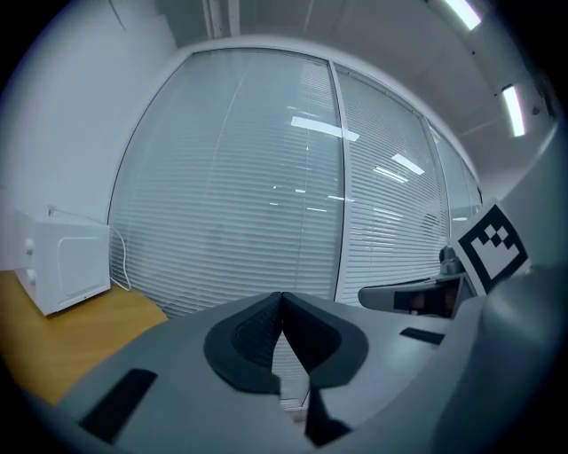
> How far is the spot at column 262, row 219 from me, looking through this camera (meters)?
~0.418 m
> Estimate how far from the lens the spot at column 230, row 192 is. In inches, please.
~16.1 in
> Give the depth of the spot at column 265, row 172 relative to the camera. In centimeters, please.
~43.0 cm
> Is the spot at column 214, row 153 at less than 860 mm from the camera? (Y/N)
Y
